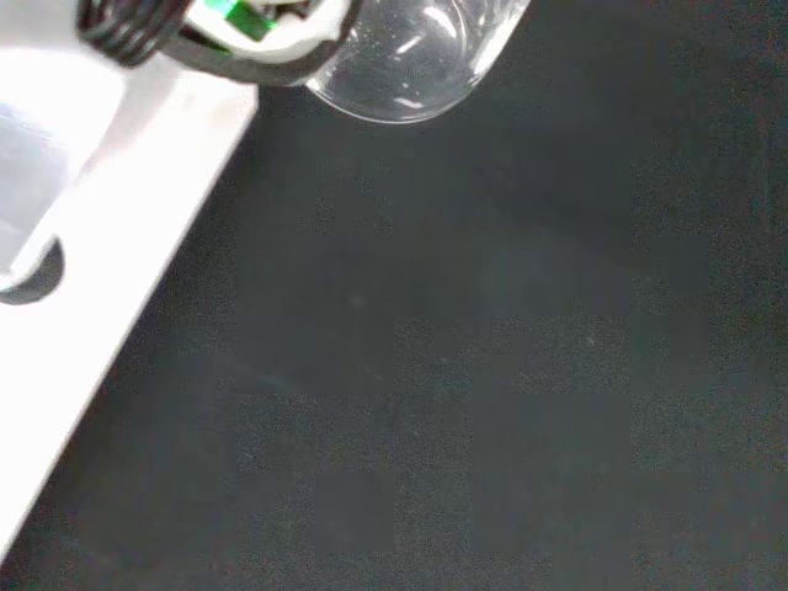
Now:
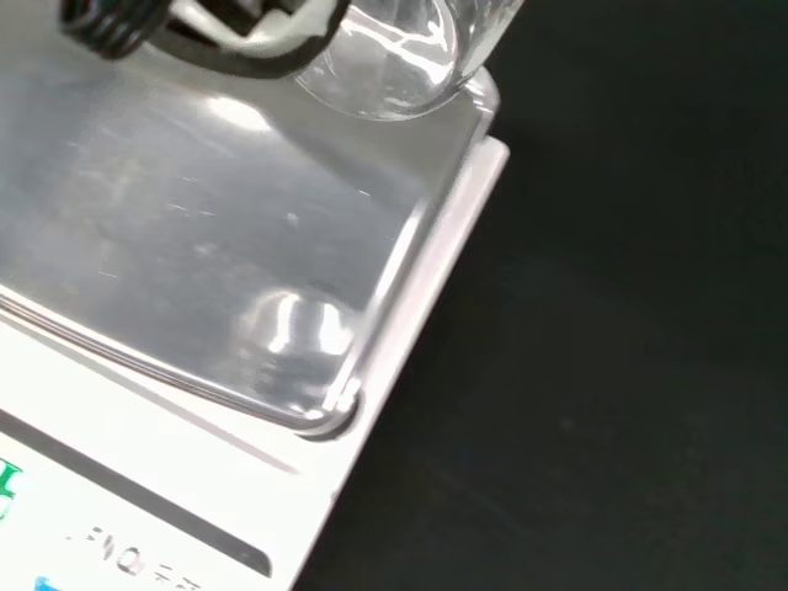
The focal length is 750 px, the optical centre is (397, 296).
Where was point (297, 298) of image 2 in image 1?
out of view
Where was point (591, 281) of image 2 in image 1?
[380, 165]
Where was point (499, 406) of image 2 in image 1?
[283, 289]
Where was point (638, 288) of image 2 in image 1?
[428, 168]
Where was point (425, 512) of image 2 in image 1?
[204, 394]
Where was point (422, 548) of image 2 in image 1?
[201, 427]
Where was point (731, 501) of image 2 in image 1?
[523, 356]
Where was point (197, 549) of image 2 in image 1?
out of view
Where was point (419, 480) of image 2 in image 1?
[197, 365]
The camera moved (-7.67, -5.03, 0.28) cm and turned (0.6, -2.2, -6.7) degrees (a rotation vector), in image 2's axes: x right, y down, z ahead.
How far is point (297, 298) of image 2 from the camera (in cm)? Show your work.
Match in image 1: out of view, so can't triangulate
Estimated depth ≈ 23.5 cm
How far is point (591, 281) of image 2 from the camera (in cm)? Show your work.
Match in image 1: (380, 165)
Lens distortion: small
Corrected for the turn = (380, 165) rotated by (-0.6, 2.2, 6.7) degrees = (424, 174)
Parallax in x = 424 - 591 = -167 px
Pixels from centre = 424 - 397 = 27 px
Depth = (focal length · move right - pixels from centre · move ahead) / parallax = (750 · (-7.67) - 27 · 0.28) / (-167) = (-5752.5 - 7.56) / (-167) = -5760.06 / (-167) = 34.5 cm
